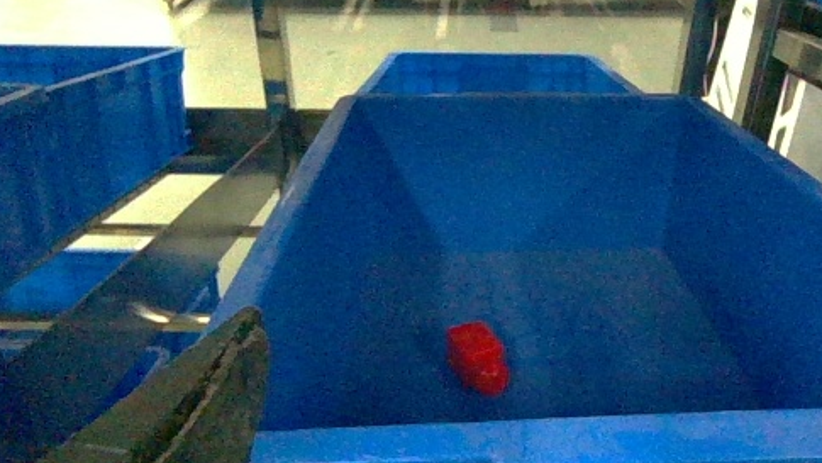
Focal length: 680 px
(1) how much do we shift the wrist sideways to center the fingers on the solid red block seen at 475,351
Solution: 2.5cm left, more or less.
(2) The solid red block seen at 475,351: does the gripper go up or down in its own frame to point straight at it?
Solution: It's down in the gripper's frame.
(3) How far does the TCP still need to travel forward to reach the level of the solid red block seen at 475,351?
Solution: I'd say 29.3cm.
